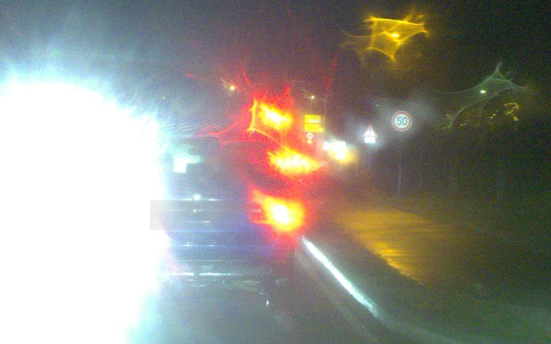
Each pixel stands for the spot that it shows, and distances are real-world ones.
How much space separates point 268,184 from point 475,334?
2.21 metres

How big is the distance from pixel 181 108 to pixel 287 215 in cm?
130

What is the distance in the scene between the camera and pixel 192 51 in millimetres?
12898

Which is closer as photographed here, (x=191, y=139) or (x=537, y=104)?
(x=191, y=139)

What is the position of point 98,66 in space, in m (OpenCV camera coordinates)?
(-1.51, -0.89, 12.81)

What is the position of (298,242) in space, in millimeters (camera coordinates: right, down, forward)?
(196, 604, 13042)

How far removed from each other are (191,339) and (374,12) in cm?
3288

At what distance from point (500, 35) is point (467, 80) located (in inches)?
101

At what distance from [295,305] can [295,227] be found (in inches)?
27.3

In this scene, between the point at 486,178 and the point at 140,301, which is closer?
the point at 140,301

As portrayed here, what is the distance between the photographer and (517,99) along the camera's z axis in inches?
1671

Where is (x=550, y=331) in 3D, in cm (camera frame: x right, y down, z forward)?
(219, 126, 1209)

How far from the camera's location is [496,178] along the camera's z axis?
44707mm

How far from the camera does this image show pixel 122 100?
12905 millimetres

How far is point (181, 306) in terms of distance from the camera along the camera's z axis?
42.3 feet

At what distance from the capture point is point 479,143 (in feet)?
147

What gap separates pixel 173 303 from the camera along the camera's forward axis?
13.0m

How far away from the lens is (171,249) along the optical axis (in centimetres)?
1291

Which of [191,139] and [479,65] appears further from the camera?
[479,65]

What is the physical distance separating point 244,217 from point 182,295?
2.80 ft

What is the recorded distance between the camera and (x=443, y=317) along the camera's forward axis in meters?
13.2
